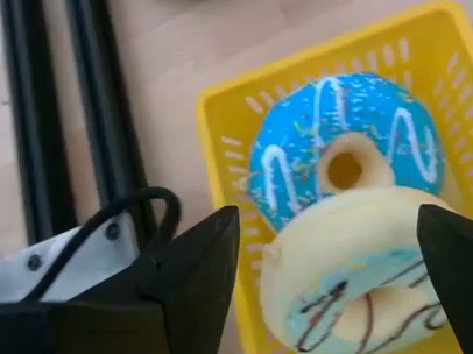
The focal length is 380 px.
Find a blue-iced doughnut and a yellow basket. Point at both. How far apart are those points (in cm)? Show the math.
Blue-iced doughnut: pixel (354, 108), depth ≈ 15.4 cm
Yellow basket: pixel (419, 47), depth ≈ 16.2 cm
Difference across the image ≈ 4.1 cm
Depth difference = 16.2 − 15.4 = 0.8 cm
Distance = √(difference across the image² + depth difference²) = √(4.1² + 0.8²) = 4.2 cm
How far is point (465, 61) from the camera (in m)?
0.147
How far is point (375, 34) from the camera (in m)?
0.158
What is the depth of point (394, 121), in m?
0.152
